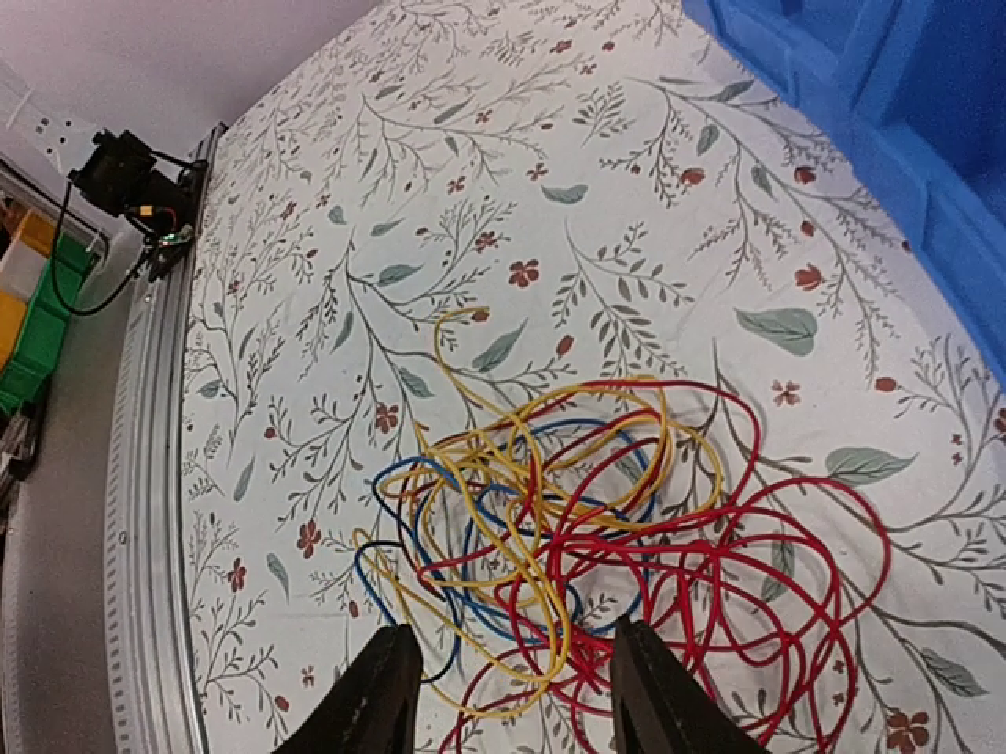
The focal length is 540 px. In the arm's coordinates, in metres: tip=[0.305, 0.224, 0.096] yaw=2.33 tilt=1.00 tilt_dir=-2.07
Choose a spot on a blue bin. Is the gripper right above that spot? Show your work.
Blue bin: pixel (899, 79)
Spot straight below the gripper: (626, 636)
Gap right in the image ≈ 0.131 m
Gap up in the image ≈ 0.136 m
Image right, in the arm's axes = (cos(yaw), sin(yaw)) = (cos(2.33), sin(2.33)) = (-0.688, 0.725)
Image up, in the arm's axes = (-sin(yaw), cos(yaw)) = (-0.725, -0.688)
Move = gap right × image right + gap up × image up = 0.131 × (-0.688, 0.725) + 0.136 × (-0.725, -0.688) = (-0.189, 0.001) m
Goal = tip + move = (0.305, 0.224) + (-0.189, 0.001) = (0.116, 0.225) m
Distance to move = √((-0.189)² + 0.001²) = 0.189 m
Lined up (within 0.02 m)? 0.189 ≥ 0.02, so no
